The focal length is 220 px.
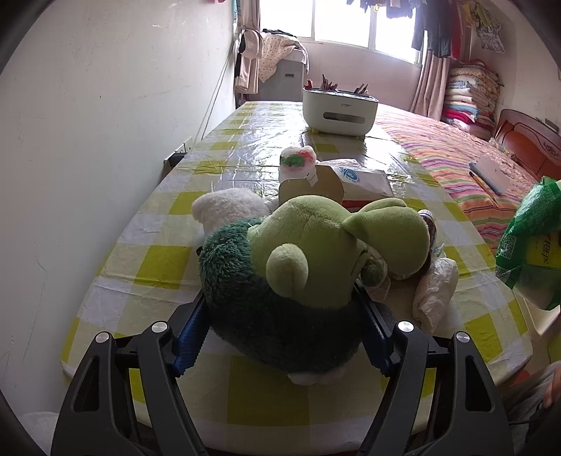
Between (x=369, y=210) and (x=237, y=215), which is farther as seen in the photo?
(x=237, y=215)

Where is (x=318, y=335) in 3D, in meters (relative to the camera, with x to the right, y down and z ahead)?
(0.016, 0.045, 0.085)

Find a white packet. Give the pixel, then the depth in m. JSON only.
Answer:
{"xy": [365, 178], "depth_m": 0.180}

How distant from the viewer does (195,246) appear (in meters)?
0.223

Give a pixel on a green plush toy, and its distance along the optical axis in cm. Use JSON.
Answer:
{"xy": [316, 266], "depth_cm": 8.7}

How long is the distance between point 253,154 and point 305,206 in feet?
1.170

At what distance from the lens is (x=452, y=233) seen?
9.98 inches

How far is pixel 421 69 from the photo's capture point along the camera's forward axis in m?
1.788

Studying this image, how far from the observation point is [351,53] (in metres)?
1.883

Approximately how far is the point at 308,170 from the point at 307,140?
31.8 centimetres

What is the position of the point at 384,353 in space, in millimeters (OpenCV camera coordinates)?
(38, 45, 64)

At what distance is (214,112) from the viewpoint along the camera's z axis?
108.1 centimetres

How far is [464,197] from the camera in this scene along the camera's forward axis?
36.0 centimetres

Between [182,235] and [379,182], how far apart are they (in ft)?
0.727

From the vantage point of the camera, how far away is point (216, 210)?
0.198 meters

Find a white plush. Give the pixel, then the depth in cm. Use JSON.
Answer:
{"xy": [224, 206], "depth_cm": 19.7}

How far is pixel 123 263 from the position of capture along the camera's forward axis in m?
0.196

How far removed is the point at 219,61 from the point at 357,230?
4.639 ft

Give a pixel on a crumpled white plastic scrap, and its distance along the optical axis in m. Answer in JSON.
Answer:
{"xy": [435, 291], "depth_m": 0.153}

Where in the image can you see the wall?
[105, 140]

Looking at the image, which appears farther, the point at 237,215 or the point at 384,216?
the point at 237,215

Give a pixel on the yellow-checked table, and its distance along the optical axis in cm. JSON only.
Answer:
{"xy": [158, 266], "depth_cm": 19.9}
